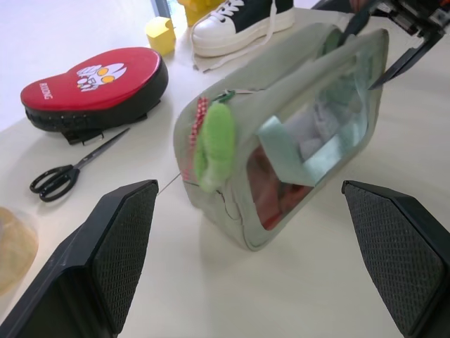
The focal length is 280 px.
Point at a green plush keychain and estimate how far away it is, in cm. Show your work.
Location: (214, 147)
Endpoints: (209, 192), (221, 103)
Size in the image = √((221 - 209)² + (192 - 103)²) = 90 px
Actual size ≈ 6.7 cm
Distance from the camera = focal length × actual size / size in the image = 280 × 6.7 / 90 = 20.8 cm
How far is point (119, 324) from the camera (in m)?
0.067
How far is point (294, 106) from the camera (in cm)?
21.8
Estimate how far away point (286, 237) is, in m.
0.292
